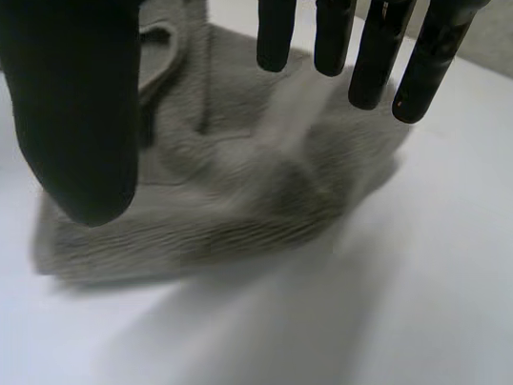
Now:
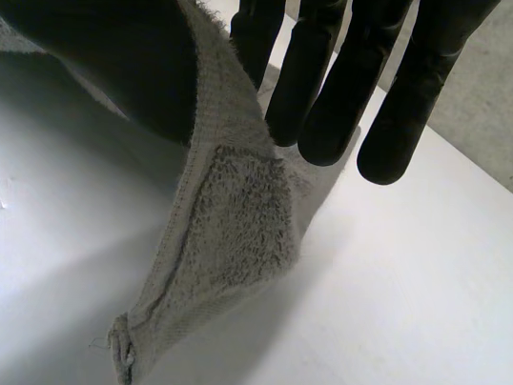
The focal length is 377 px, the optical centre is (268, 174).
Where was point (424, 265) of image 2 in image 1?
out of view
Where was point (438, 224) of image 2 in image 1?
out of view
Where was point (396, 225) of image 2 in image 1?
out of view
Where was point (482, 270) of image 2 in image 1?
out of view
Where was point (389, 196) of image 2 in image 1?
[510, 166]
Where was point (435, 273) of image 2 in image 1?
out of view
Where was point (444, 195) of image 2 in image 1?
out of view
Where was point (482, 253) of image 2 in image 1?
out of view
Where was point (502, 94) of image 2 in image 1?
out of view
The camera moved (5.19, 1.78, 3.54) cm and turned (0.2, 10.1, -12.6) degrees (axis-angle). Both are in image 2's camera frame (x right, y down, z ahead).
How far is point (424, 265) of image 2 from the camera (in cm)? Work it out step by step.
Match in image 1: out of view, so can't triangulate
Depth ≈ 35.6 cm
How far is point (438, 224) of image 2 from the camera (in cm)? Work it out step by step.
Match in image 1: out of view, so can't triangulate
Depth ≈ 42.0 cm
